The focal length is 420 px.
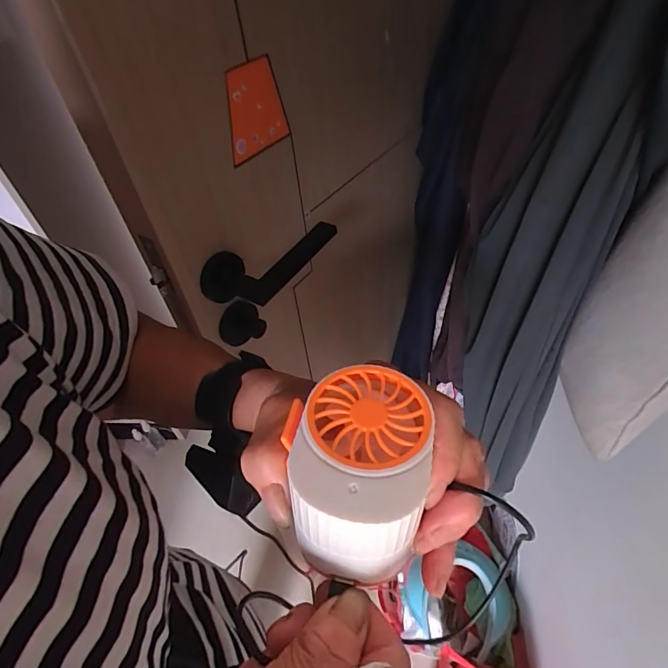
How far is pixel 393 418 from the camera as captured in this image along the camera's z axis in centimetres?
16.4

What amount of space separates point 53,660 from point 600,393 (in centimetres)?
44.0

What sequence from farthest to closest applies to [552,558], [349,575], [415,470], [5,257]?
1. [552,558]
2. [5,257]
3. [349,575]
4. [415,470]

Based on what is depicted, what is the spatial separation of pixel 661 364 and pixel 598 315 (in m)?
0.061

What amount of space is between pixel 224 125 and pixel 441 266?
0.411 m

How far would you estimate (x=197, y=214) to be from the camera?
0.378 meters

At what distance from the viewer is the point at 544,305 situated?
1.382ft

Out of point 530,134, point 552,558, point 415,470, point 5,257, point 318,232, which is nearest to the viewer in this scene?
point 415,470

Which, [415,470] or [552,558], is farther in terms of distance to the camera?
[552,558]

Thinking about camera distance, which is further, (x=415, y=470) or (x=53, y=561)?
(x=53, y=561)

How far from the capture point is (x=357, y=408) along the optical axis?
167mm

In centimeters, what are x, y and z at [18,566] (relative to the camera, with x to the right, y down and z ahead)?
(-12.3, 9.1, 16.5)

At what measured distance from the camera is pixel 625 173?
315 mm

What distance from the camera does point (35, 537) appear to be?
6.80 inches

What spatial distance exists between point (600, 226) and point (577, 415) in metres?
0.197

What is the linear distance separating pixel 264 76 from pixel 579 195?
0.291 meters

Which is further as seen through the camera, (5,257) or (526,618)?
(526,618)

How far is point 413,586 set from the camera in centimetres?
95.4

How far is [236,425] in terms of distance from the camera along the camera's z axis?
10.75 inches

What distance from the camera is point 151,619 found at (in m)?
0.215

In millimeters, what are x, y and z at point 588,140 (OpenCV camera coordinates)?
(192, -146, 318)

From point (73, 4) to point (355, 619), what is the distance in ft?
1.140

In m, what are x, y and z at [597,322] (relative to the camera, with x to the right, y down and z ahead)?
(0.233, -0.010, 0.373)
